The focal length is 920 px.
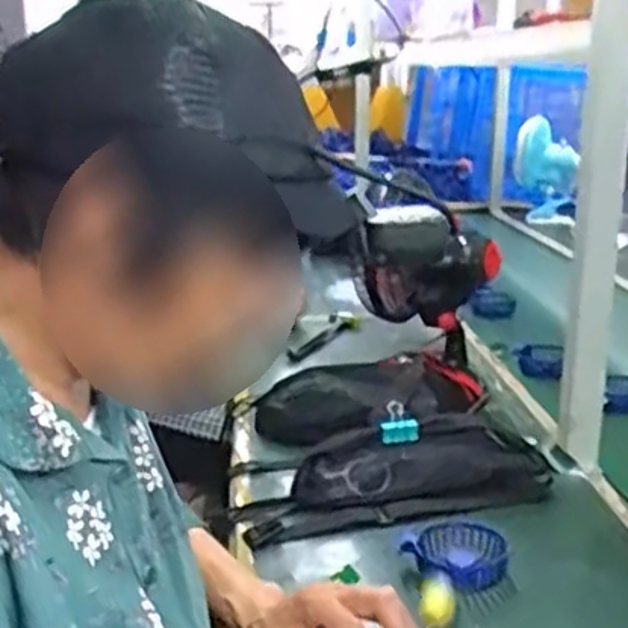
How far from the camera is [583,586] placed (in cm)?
87.0

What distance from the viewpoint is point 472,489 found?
1032 mm

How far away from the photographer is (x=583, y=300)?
1.057 m

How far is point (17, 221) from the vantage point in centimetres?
56.3

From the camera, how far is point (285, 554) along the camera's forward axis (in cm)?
94.1

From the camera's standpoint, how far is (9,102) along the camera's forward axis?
541 millimetres

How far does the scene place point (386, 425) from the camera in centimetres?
105.9

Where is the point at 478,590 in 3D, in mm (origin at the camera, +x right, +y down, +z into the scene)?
(154, 259, 854)

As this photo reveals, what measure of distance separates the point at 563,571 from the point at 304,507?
28.3cm

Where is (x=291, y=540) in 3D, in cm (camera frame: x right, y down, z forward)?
(-2.4, 24.1, 96.5)

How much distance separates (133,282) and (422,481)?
58.8 cm

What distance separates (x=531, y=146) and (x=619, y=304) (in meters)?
1.287

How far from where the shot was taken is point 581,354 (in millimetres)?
1090

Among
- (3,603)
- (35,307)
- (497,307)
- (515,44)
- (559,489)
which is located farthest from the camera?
(515,44)

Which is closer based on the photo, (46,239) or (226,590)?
(46,239)

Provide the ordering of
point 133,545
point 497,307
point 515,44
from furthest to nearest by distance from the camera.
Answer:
point 515,44
point 497,307
point 133,545

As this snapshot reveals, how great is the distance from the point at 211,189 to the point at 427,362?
849 mm

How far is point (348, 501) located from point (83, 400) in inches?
17.75

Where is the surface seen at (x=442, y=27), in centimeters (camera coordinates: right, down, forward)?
(30.0, -66.8, 220.3)

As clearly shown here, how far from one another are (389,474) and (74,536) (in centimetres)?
51.9

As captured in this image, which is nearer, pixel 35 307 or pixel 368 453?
pixel 35 307

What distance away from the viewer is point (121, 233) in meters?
0.516
